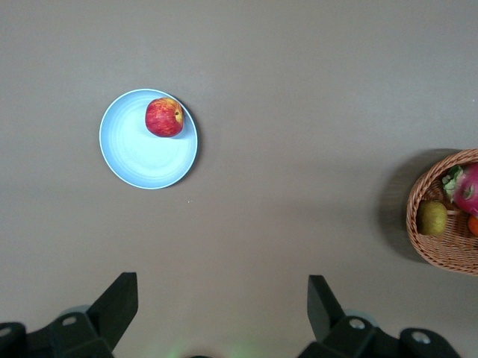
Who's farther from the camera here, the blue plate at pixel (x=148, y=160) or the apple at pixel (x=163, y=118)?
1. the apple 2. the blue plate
2.
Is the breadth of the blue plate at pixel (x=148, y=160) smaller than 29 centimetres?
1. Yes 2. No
1.
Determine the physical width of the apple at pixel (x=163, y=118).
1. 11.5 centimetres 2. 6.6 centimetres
2.
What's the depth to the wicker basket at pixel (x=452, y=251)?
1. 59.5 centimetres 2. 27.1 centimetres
1.
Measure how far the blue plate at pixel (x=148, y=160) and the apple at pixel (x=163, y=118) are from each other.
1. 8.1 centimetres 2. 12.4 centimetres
2.
